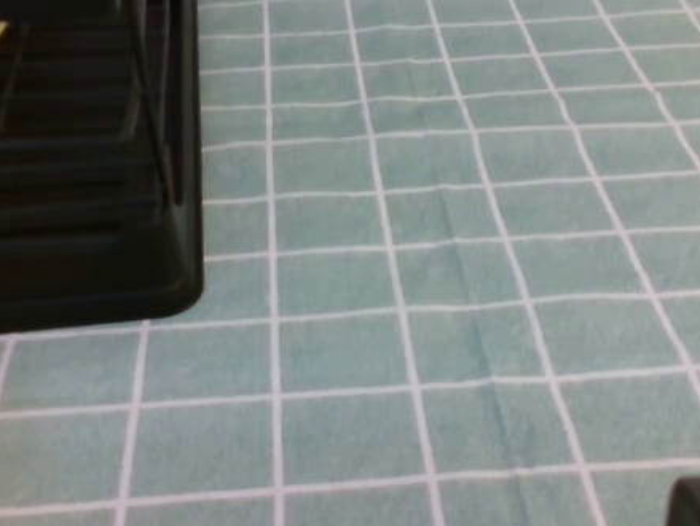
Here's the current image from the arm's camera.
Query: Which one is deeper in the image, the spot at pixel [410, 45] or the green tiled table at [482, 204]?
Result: the spot at pixel [410, 45]
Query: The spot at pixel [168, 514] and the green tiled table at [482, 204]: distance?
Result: 20 cm
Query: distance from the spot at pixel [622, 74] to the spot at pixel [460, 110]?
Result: 10 cm
